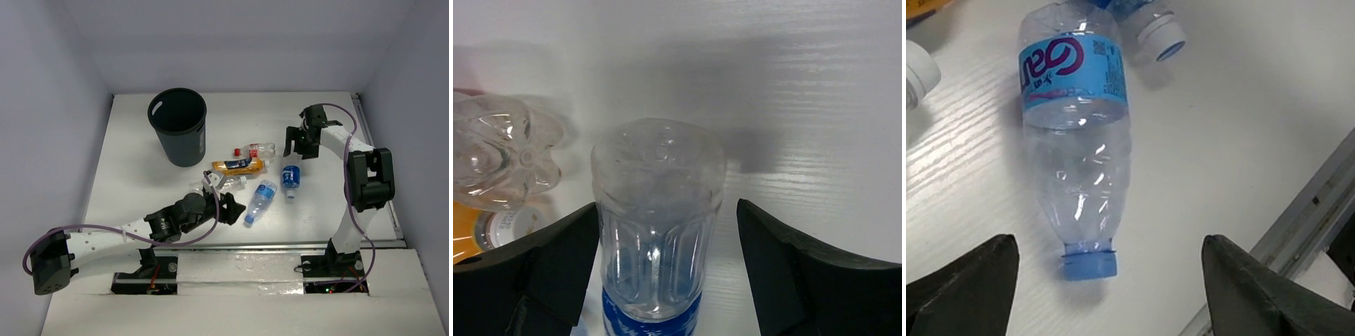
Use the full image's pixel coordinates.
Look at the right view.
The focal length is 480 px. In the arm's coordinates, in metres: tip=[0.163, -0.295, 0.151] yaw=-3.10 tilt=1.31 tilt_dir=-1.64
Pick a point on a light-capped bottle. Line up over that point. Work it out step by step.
Light-capped bottle: pixel (1075, 135)
Where the gripper would land: (1020, 309)
Error right in the image ≈ 0.014 m
Error up in the image ≈ 0.092 m
Image right, in the arm's axes = (cos(yaw), sin(yaw)) = (cos(-3.10), sin(-3.10)) = (-0.999, -0.042)
Image up, in the arm's axes = (-sin(yaw), cos(yaw)) = (0.042, -0.999)
Move = error right * image right + error up * image up = 0.014 * (-0.999, -0.042) + 0.092 * (0.042, -0.999) = (-0.010, -0.092) m
New position = tip + move = (0.163, -0.295) + (-0.010, -0.092) = (0.153, -0.387) m
Distance to move = sqrt((-0.010)^2 + (-0.092)^2) = 0.093 m
Lined up to begin with (within 0.02 m)? 0.093 >= 0.02, so no
